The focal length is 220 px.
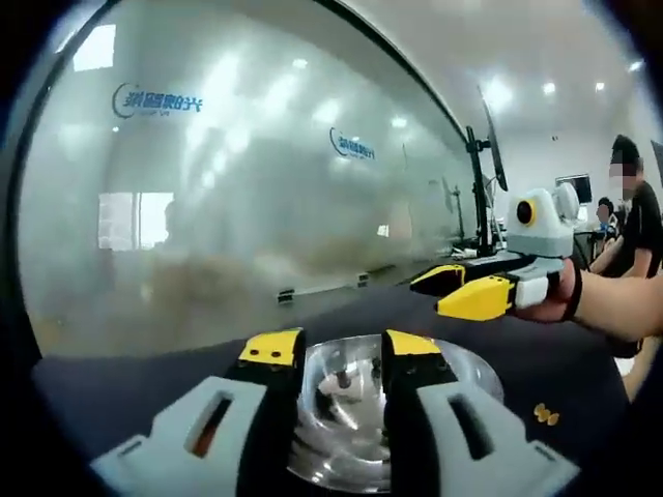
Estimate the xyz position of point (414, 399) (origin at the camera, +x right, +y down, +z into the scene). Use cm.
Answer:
(2.4, 4.9, 5.2)

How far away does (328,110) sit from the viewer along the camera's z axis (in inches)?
26.16

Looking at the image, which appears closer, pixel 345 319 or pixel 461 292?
pixel 461 292

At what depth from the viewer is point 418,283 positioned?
6.86 inches

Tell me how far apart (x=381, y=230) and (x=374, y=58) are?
3.294 feet

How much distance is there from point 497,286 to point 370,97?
1022 mm

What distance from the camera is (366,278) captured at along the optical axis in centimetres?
83.4

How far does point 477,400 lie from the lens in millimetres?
43

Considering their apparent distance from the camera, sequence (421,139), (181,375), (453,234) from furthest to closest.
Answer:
(453,234) > (421,139) > (181,375)

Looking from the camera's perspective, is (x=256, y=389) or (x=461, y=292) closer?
(x=256, y=389)

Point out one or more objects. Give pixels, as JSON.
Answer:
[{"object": "dark table", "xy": [559, 362]}, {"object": "yellow candy", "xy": [545, 415]}, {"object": "steel bowl", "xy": [466, 366]}]

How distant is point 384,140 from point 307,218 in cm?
60.1

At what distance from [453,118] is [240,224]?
8.390 feet

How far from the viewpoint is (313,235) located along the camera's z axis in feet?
2.076

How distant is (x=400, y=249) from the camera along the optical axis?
1.048 meters

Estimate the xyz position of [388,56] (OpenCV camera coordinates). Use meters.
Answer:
(0.346, -1.260, 1.068)

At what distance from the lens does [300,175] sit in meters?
0.591

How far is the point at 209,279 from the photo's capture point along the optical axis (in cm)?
40.2
